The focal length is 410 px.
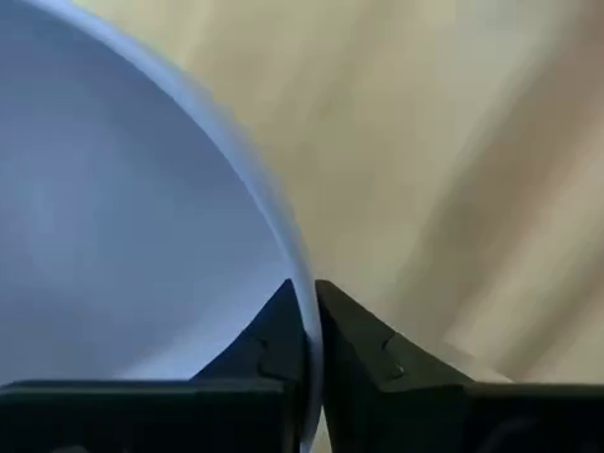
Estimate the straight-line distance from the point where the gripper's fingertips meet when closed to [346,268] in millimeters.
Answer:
99

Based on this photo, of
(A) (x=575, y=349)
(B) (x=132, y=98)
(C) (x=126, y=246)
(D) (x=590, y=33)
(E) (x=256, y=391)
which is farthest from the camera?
(A) (x=575, y=349)

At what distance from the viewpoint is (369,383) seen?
0.198 feet

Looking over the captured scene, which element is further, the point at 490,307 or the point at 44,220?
the point at 490,307

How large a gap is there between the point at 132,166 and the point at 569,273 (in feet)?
0.642

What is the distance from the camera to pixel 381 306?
8.25 inches

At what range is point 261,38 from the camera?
0.189 meters

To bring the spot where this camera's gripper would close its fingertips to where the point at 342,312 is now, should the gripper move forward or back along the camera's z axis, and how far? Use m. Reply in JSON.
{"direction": "back", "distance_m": 0.026}

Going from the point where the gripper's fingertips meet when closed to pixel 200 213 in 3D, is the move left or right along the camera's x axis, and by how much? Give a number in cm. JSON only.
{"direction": "left", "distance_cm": 3.1}

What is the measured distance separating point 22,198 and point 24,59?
40 millimetres

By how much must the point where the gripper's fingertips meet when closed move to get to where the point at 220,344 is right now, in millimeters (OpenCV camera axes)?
(-28, 15, 10)

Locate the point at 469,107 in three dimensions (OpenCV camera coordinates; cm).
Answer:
(7.4, -5.3, 18.6)

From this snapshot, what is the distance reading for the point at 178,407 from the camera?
3.3 cm

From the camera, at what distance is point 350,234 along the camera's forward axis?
20.3 centimetres

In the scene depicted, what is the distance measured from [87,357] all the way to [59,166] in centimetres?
6.1

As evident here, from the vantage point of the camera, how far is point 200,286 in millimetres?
118

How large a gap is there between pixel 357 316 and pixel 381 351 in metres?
0.015

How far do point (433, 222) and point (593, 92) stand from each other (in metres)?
0.084

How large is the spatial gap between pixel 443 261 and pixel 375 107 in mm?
80

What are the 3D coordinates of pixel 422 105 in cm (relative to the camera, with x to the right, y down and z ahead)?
(5.4, -5.5, 18.7)

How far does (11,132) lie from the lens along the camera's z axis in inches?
4.11

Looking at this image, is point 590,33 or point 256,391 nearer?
point 256,391

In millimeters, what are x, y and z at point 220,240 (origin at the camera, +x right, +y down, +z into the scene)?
(-22, 4, 111)

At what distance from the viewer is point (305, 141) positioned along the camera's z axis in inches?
7.74

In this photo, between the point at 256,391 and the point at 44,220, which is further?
the point at 44,220

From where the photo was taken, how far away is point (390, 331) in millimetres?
75

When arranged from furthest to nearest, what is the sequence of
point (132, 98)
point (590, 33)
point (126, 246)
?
point (590, 33) > point (126, 246) > point (132, 98)
